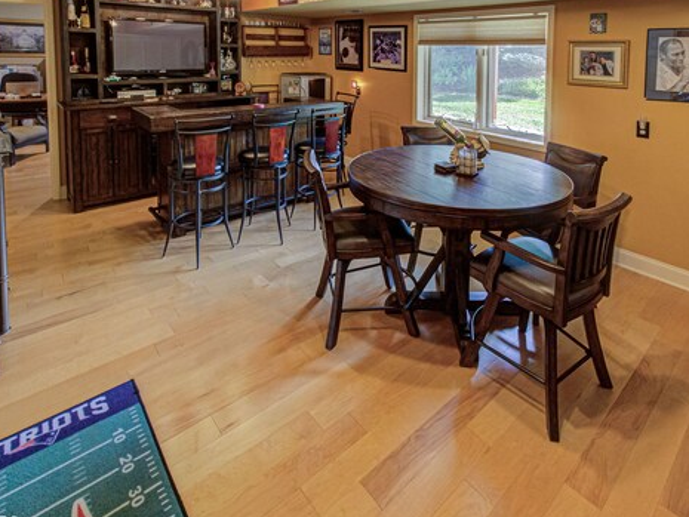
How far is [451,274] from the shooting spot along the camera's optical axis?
296cm

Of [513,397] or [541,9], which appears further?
[541,9]

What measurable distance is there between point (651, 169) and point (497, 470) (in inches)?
104

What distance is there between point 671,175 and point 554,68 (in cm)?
121

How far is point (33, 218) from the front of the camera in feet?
16.4

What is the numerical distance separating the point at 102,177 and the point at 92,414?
3.50 m

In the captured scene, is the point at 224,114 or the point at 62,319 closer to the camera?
the point at 62,319

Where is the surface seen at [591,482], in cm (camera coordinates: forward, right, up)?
(197, 92, -83)

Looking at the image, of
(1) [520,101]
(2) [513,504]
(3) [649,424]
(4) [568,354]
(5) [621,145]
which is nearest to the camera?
(2) [513,504]

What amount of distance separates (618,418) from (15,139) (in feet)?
25.8

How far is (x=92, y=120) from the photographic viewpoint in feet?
16.6

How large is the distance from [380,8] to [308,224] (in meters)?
2.28

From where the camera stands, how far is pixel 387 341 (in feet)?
9.56

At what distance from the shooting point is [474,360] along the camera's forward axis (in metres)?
2.67

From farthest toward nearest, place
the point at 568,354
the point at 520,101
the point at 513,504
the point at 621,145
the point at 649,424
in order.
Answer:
the point at 520,101 > the point at 621,145 > the point at 568,354 > the point at 649,424 > the point at 513,504

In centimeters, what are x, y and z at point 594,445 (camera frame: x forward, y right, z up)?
(215, 102, -76)

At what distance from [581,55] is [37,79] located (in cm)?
916

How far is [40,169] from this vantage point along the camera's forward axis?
6.95 m

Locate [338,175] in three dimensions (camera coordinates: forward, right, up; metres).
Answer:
(4.88, -0.05, 0.77)

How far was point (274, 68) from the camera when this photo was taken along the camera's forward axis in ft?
22.0

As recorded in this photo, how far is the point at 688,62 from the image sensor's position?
3.25 m

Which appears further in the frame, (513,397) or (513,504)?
(513,397)

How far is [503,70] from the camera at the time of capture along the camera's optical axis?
4674 millimetres
